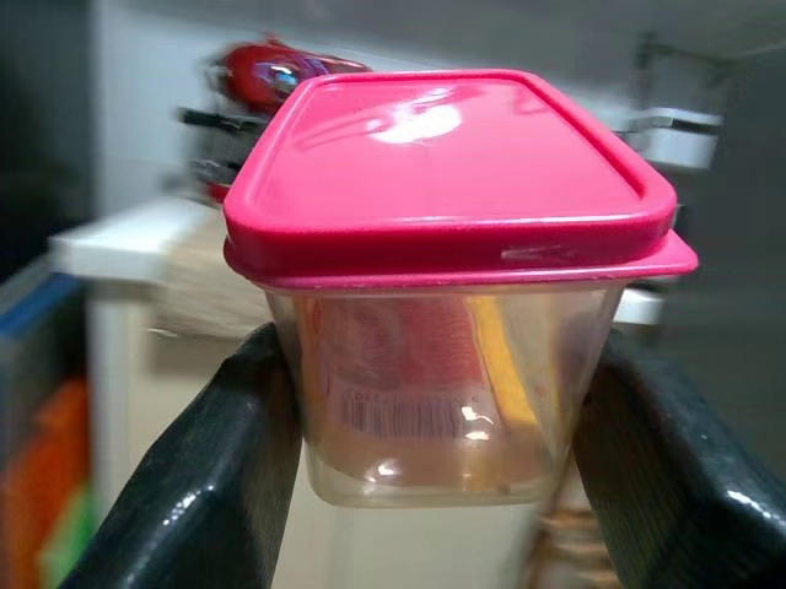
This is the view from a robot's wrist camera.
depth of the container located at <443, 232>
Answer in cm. Estimated at 6.0 cm.
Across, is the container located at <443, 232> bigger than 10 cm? No
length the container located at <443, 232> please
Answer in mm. About 93 mm.
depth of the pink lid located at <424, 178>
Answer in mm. Its depth is about 74 mm.
